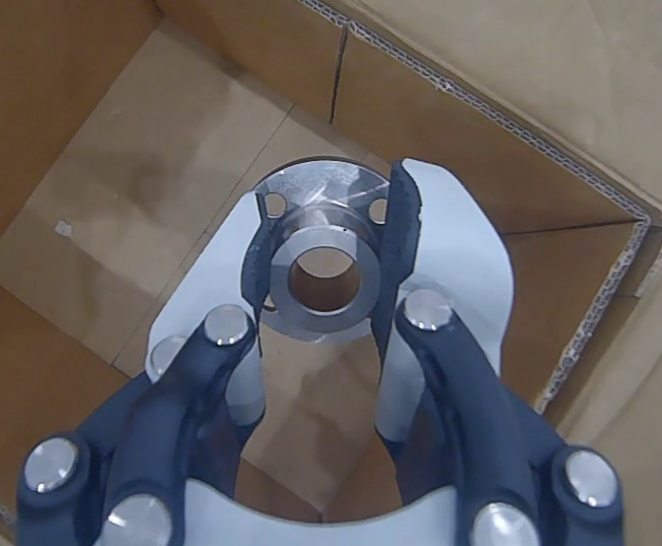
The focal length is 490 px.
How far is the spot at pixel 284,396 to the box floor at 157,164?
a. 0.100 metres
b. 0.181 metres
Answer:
b
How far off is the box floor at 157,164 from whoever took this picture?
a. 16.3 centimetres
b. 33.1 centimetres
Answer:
b
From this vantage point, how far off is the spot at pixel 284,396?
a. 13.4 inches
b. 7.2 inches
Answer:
a
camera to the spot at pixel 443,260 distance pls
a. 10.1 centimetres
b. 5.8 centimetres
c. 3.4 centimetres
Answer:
a
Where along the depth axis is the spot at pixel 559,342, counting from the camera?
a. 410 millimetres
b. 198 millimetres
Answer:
b
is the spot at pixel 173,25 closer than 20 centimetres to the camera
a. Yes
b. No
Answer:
b
